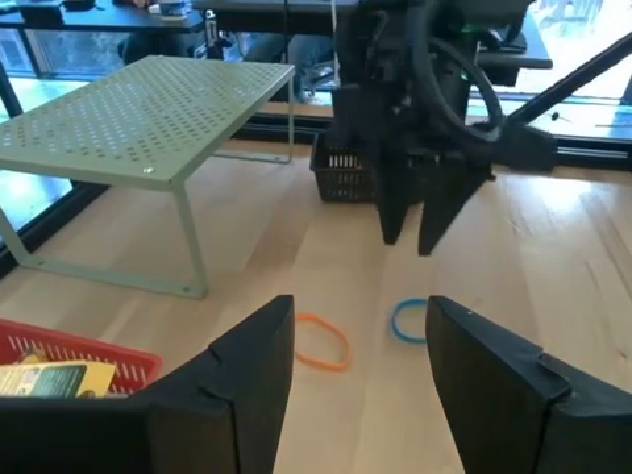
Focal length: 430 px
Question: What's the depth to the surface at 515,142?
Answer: 257 mm

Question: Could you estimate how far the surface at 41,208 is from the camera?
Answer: 547 mm

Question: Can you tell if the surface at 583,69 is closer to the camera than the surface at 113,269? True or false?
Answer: false

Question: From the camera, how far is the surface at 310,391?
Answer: 327 mm

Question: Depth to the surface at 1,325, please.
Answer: 309 mm

